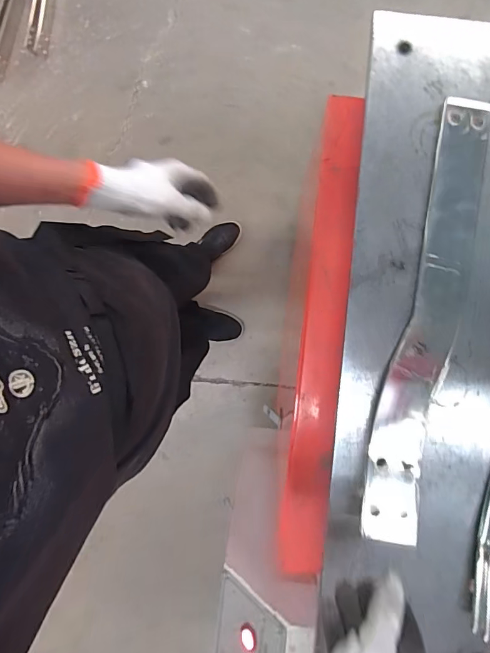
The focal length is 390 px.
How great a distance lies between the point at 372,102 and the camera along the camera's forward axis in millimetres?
413

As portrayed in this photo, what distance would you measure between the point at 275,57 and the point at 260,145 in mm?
348

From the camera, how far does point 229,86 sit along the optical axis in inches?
48.24

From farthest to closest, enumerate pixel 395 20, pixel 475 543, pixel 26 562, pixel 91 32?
pixel 91 32 → pixel 475 543 → pixel 395 20 → pixel 26 562

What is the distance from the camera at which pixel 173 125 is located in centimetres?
124.9

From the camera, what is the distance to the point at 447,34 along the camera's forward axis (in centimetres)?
39.0

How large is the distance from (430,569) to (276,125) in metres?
1.23

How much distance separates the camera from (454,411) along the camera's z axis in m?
0.46

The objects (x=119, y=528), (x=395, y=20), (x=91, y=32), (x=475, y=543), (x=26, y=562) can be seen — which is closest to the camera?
(x=26, y=562)

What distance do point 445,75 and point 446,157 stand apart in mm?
108

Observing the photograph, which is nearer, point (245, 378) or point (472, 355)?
point (472, 355)

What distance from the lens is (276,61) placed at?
120.5cm

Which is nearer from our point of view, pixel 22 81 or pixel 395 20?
pixel 395 20

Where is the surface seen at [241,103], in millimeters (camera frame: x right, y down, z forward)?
(-6, -809, 1232)

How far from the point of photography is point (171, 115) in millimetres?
1248

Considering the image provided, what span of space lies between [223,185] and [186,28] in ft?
2.00

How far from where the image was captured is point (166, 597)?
1478mm

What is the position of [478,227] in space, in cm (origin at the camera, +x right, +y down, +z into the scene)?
(27.6, -12.0, 41.0)

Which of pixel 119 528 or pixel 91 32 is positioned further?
pixel 119 528

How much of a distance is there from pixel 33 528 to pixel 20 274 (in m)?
0.16

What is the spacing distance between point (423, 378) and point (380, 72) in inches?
14.62

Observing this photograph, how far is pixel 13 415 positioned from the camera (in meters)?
0.25

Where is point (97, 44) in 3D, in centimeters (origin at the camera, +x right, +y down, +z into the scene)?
(-52.2, -102.6, 124.1)
